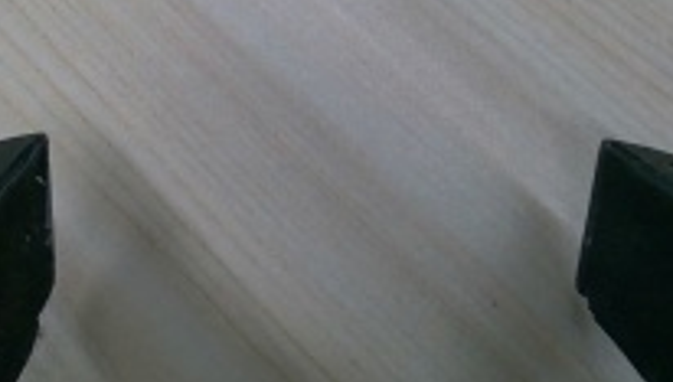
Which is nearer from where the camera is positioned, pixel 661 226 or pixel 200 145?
pixel 661 226

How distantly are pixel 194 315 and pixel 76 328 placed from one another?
1.8cm

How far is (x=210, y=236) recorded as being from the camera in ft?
0.366

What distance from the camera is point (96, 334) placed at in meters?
0.107

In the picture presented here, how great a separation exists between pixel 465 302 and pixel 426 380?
0.013 metres

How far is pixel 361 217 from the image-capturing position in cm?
11.4

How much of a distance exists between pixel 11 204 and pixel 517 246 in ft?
0.246

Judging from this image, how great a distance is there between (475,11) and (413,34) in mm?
11

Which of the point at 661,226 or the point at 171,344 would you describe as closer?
the point at 661,226

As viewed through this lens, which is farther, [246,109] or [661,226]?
[246,109]

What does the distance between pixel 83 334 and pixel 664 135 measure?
3.85 inches

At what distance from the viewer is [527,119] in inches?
4.68

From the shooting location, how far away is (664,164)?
3.32 inches

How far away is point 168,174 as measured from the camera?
4.44 inches

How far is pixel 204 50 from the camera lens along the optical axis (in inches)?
4.61

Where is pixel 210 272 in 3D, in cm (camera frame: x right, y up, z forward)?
(-2.0, -1.3, 11.0)

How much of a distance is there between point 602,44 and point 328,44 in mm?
46

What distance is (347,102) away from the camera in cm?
11.7

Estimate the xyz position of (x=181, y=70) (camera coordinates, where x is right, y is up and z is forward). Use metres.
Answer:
(-0.026, 0.020, 0.116)

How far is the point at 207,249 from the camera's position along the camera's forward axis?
0.364ft

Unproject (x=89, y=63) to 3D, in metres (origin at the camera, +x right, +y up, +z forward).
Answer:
(-0.042, 0.022, 0.115)
